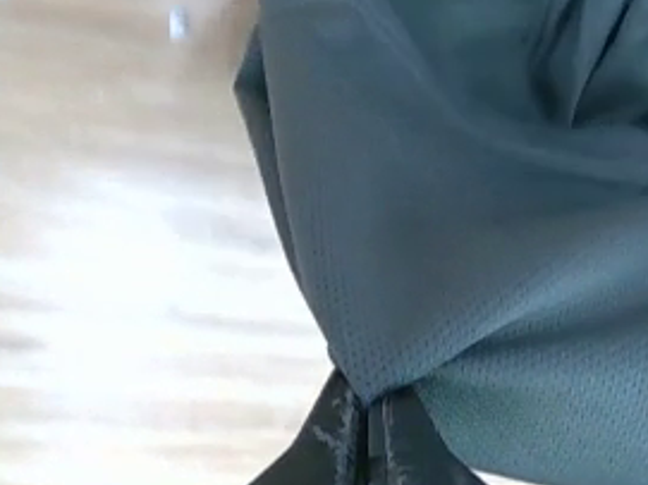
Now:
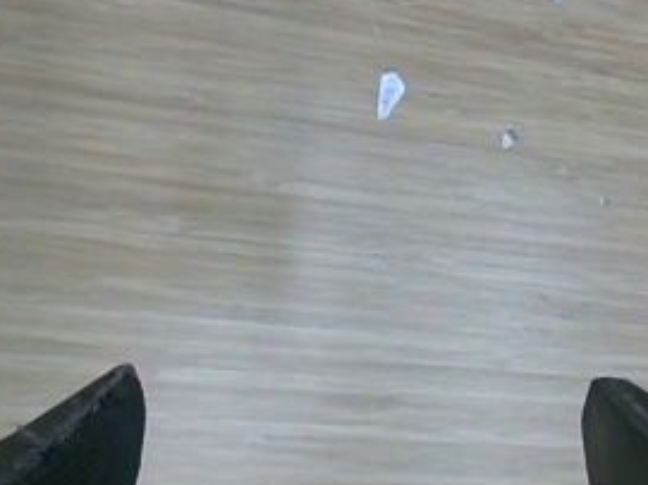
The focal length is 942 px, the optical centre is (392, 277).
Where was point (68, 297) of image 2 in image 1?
out of view
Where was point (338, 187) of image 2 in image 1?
out of view
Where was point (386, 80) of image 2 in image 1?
out of view
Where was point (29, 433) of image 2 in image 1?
on the gripper
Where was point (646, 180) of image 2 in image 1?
hidden
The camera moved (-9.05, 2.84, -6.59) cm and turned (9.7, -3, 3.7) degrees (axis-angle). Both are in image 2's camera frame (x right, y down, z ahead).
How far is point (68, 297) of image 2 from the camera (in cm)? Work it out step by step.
In image 1: out of view, so can't triangulate
Depth by eye ≈ 30.5 cm
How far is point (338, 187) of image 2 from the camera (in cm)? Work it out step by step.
In image 1: out of view, so can't triangulate
Depth by eye ≈ 32.4 cm
